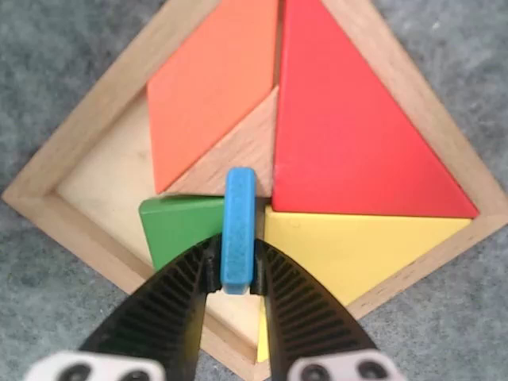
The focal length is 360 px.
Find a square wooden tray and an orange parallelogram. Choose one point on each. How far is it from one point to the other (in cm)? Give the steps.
Square wooden tray: pixel (112, 95), depth: about 10.5 cm
Orange parallelogram: pixel (211, 88), depth: about 10.2 cm
Difference in the image plane: about 2.9 cm
Depth difference = 10.5 - 10.2 = 0.3 cm
Straight-line distance = sqrt(difference in the image plane^2 + depth difference^2) = sqrt(2.9^2 + 0.3^2) = 2.9 cm
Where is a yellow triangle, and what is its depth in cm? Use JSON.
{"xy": [349, 253], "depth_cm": 12.3}
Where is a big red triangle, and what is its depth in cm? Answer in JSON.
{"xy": [340, 135], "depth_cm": 10.7}
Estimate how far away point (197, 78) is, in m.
0.101
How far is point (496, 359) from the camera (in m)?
0.158
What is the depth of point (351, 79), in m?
0.101
